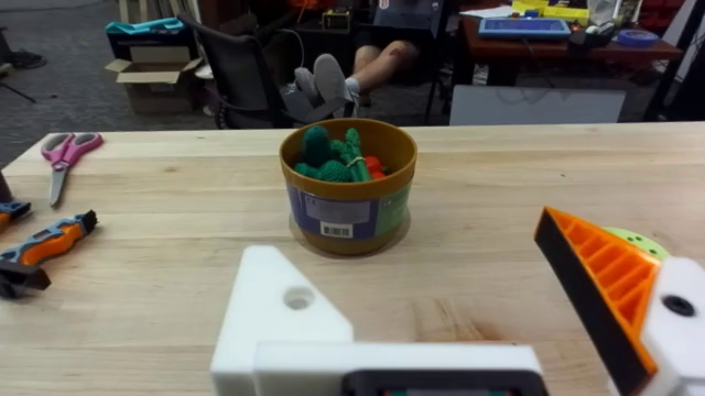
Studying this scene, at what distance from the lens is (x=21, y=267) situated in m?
0.348

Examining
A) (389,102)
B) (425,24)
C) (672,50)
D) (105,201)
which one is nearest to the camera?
(105,201)

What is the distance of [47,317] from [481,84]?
5.117 ft

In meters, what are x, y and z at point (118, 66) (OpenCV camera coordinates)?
(-1.655, -0.972, 2.871)

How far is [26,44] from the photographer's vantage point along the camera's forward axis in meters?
3.955

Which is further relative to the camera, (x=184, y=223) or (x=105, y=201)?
(x=105, y=201)

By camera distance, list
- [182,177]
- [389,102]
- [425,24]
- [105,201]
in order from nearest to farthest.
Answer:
[105,201]
[182,177]
[425,24]
[389,102]

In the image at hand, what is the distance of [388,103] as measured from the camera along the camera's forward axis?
9.364 feet

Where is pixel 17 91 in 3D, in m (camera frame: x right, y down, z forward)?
(-2.514, -0.835, 3.032)

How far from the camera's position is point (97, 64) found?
3.542m

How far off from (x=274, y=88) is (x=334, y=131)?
0.882m

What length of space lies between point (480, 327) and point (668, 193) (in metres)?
0.349

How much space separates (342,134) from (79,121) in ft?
9.405

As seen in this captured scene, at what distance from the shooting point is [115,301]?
14.85 inches

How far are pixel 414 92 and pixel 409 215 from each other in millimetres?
2693

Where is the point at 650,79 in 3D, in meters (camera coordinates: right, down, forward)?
(2.010, -0.818, 2.676)

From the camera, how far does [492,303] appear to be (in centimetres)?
36.9

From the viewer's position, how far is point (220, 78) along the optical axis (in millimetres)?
1483

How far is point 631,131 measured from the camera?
640 millimetres

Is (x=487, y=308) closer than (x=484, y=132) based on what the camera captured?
Yes

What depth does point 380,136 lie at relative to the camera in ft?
1.501

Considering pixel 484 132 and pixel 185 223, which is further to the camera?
pixel 484 132

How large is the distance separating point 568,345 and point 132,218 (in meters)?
0.476
